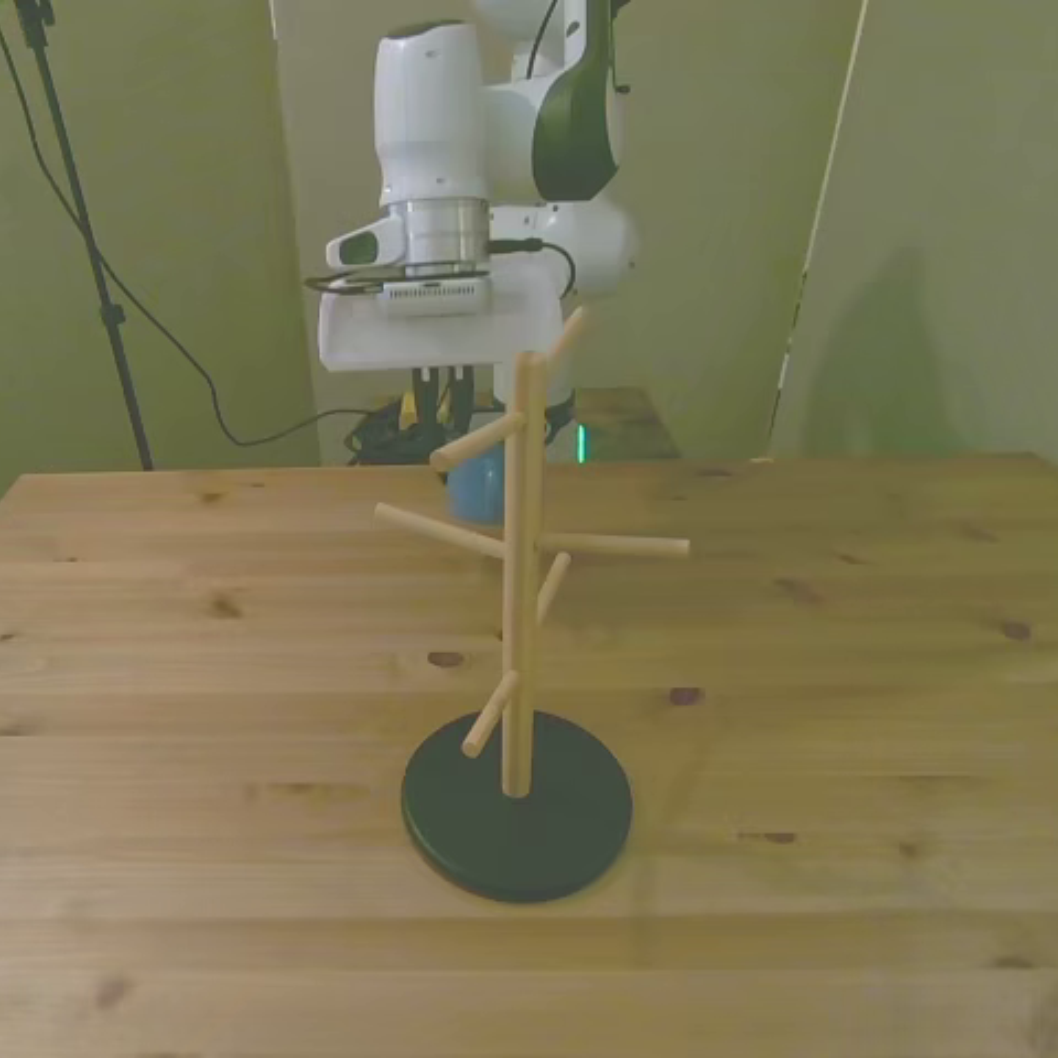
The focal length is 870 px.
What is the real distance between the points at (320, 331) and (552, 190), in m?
0.221
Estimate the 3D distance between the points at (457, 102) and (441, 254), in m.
0.106
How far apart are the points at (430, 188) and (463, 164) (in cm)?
3.2
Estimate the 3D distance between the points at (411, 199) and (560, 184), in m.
0.134
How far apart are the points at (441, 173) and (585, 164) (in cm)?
12.6
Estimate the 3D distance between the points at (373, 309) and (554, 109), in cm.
20.8
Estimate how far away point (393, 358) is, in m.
0.702
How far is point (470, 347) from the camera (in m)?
0.694
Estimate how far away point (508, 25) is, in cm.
81.4
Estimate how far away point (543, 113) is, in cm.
68.0
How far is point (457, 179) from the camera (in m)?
0.647
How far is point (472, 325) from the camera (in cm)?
69.0
